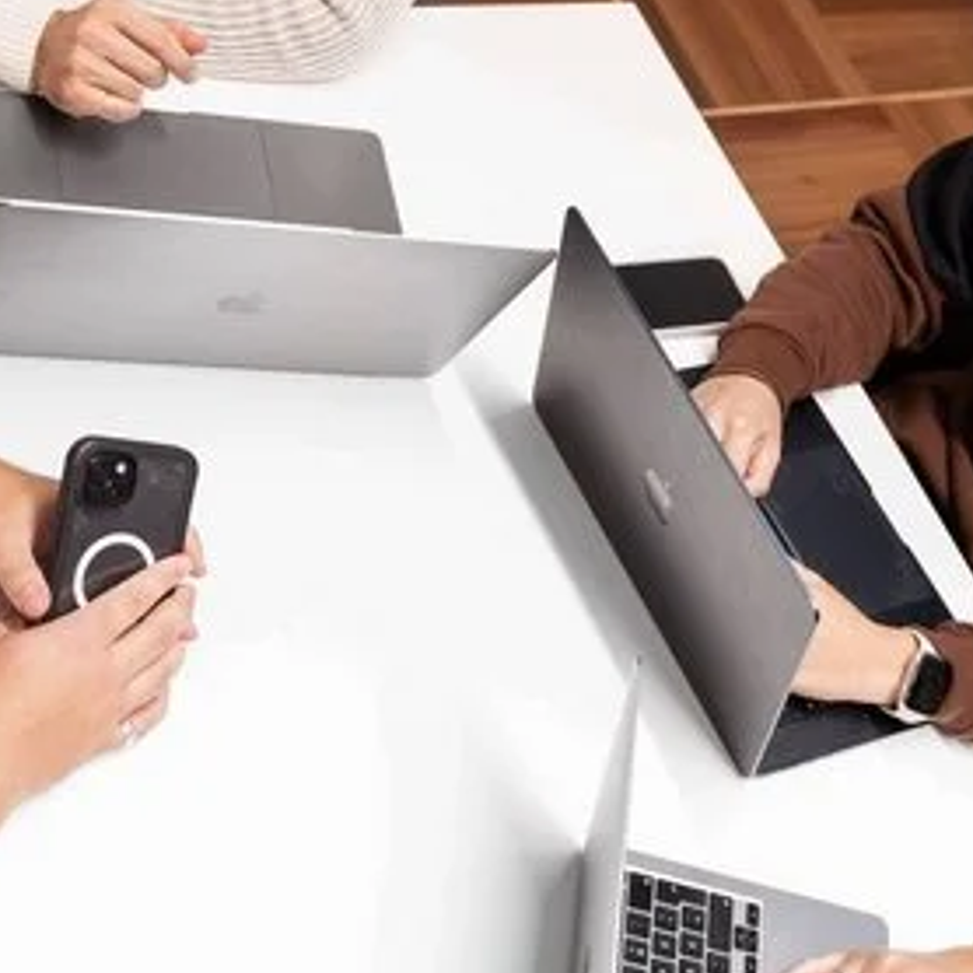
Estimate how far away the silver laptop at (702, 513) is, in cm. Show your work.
Edges: (567, 209), (868, 744)
Real span ≈ 40.8 cm
Span in pixels = √((868 − 567)² + (744 − 209)²) = 614 px
Focal length ≈ 2080 px
Depth = focal length × real span ÷ span in pixels = 2080 × 40.8 ÷ 614 = 138.2 cm
